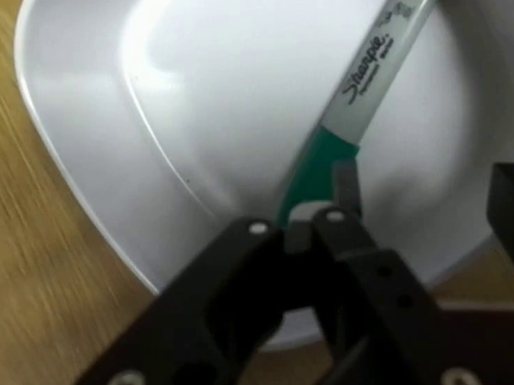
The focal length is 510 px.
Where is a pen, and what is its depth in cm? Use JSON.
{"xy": [370, 71], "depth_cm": 22.1}
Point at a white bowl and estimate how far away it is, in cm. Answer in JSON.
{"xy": [221, 54], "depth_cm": 24.1}
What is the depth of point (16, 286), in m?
0.28
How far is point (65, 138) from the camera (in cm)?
20.8
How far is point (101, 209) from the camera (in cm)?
19.9
